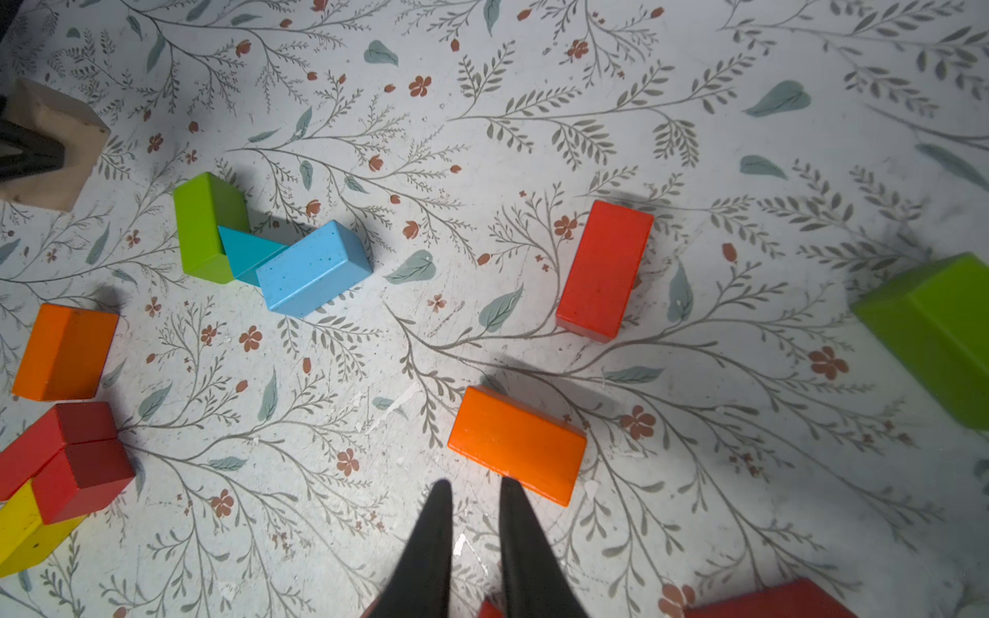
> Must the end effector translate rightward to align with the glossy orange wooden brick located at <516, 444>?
Yes.
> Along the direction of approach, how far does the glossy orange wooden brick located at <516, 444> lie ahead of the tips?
5.3 centimeters.
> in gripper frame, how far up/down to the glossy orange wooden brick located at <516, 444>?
3.8 centimeters down.
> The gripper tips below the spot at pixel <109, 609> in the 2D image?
No.
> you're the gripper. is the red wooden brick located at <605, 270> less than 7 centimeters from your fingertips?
No.
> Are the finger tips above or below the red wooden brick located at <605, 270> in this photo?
Below.
